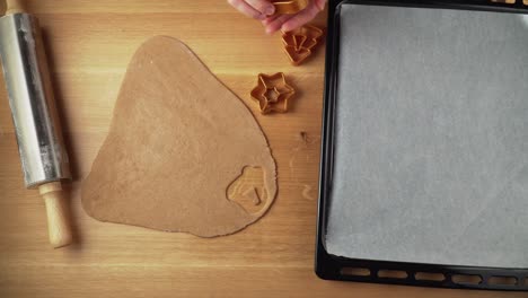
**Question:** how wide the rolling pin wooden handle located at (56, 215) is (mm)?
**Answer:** 25 mm

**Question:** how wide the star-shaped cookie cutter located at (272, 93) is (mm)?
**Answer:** 54 mm

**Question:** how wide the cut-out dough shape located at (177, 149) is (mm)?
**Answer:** 262 mm

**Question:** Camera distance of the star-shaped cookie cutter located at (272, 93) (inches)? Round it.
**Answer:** 34 in

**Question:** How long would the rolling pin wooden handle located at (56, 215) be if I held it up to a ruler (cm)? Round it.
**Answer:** 8 cm

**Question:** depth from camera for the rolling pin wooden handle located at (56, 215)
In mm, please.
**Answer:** 838 mm

